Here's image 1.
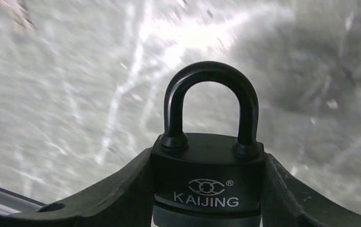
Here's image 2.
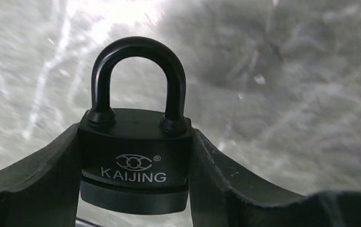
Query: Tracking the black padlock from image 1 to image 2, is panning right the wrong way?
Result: yes
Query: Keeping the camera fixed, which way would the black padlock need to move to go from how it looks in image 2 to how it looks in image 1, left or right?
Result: right
